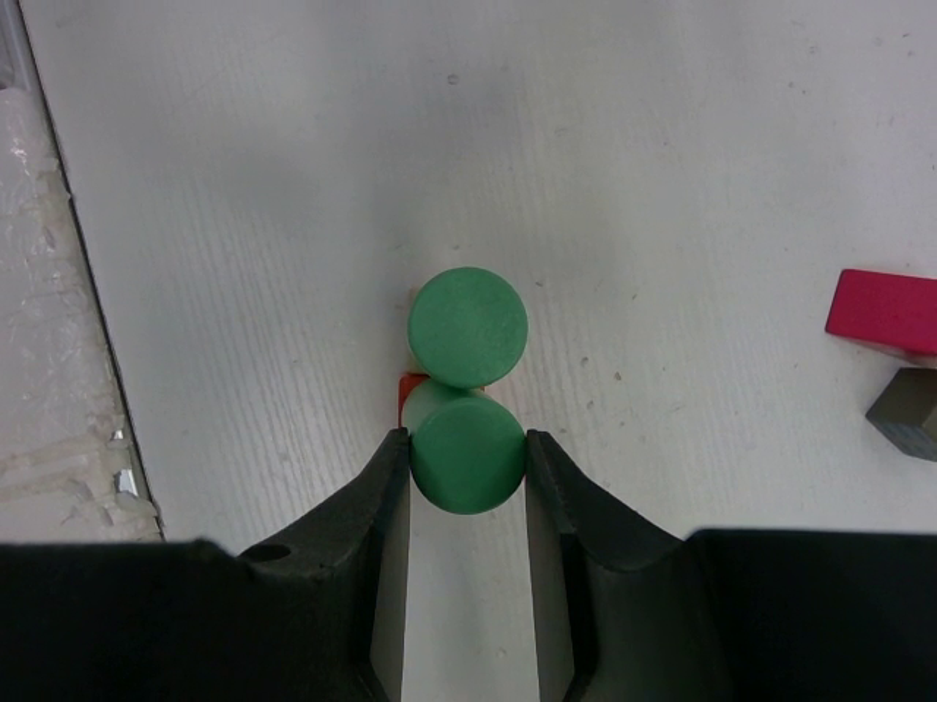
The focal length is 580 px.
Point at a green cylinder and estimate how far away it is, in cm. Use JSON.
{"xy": [466, 457], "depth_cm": 13.8}
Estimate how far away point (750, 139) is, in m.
0.238
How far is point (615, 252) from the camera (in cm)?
23.2
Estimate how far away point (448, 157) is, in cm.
22.1
